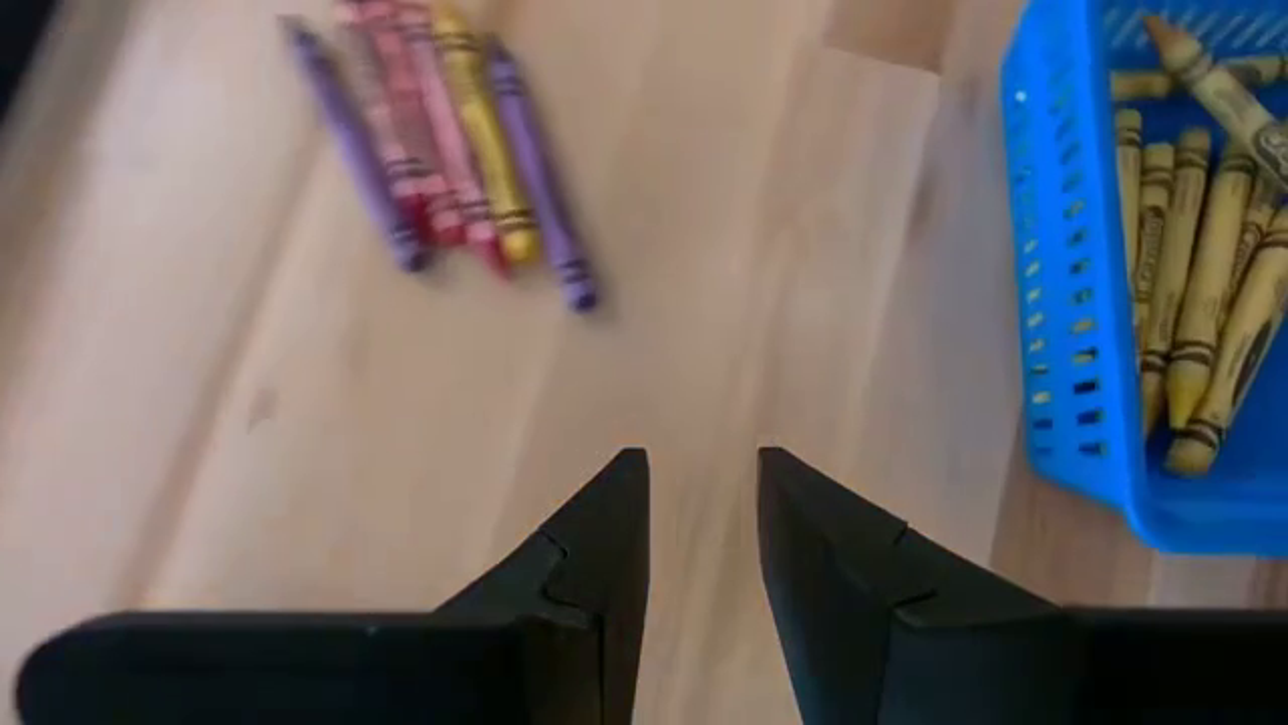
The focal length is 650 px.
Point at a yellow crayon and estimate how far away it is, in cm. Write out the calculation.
Location: (1196, 139)
Opposite edges: (1146, 431), (1197, 130)
Span in the image = √((1197 - 1146)² + (431 - 130)²) = 305 px
Real span ≈ 8.8 cm
Depth = focal length × real span / span in the image = 650 × 8.8 / 305 = 18.8 cm
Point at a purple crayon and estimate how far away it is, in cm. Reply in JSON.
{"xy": [566, 254], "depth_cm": 18.9}
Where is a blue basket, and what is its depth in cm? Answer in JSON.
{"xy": [1218, 514], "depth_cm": 13.3}
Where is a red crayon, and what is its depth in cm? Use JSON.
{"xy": [387, 37], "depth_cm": 20.0}
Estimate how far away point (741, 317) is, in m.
0.190
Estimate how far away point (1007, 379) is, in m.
0.186
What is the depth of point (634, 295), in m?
0.191
